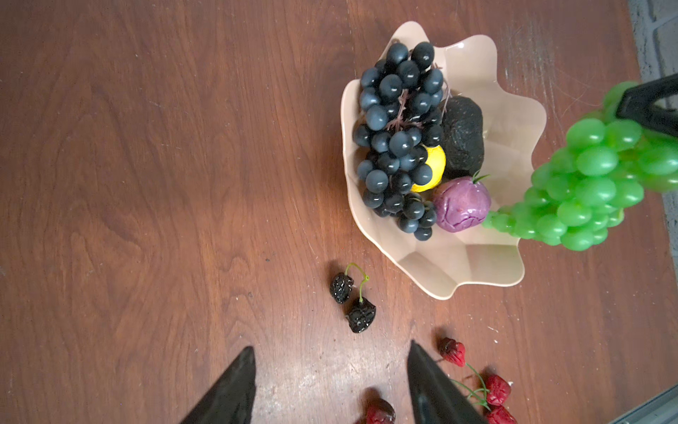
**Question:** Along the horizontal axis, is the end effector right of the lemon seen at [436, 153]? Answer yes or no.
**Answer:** no

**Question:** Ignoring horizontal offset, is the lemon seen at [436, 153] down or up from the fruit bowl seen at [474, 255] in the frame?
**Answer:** up

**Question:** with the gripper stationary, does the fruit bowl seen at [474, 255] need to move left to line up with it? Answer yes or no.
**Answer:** yes

